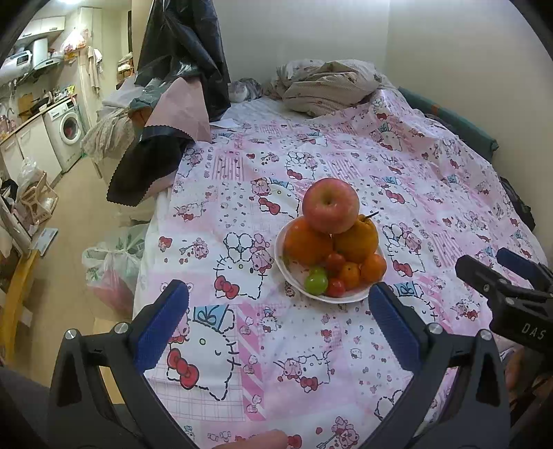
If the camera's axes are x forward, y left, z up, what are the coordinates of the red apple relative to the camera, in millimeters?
(282, -71, 22)

